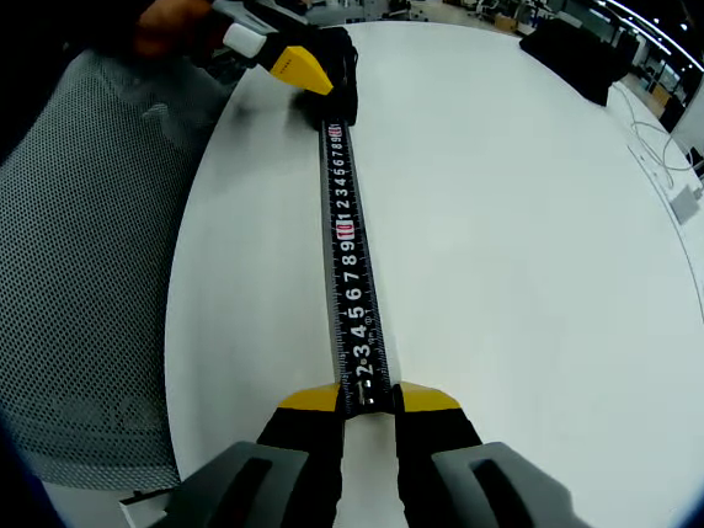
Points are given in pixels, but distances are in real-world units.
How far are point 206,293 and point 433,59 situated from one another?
39.2cm

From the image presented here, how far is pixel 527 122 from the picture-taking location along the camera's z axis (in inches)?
8.13

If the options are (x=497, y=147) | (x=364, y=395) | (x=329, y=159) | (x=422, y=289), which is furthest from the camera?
(x=497, y=147)

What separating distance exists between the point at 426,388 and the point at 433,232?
0.323 ft

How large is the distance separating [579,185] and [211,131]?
402 mm

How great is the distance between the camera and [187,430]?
119 millimetres

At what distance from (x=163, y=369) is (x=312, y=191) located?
0.573ft

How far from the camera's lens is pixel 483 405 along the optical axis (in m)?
0.115

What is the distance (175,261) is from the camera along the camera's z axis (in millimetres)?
169

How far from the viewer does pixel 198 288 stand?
0.158 m

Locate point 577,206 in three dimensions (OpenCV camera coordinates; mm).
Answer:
(195, -50, 160)

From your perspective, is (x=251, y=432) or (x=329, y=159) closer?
(x=251, y=432)

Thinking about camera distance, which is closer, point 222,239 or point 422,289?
point 422,289

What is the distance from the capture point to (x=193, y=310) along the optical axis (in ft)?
0.499

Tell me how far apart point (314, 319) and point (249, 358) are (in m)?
0.046

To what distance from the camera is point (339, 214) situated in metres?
0.149

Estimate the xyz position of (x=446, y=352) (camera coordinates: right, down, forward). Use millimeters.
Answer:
(51, 48, 130)

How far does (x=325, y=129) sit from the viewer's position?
18.7 cm

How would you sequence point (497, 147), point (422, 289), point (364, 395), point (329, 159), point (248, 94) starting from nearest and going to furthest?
point (364, 395) → point (422, 289) → point (329, 159) → point (497, 147) → point (248, 94)

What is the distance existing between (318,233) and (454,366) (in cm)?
11.5

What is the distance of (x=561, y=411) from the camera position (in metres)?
0.103

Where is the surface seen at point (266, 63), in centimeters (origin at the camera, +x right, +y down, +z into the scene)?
(-6.6, -15.1, 14.8)

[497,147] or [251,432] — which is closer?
[251,432]
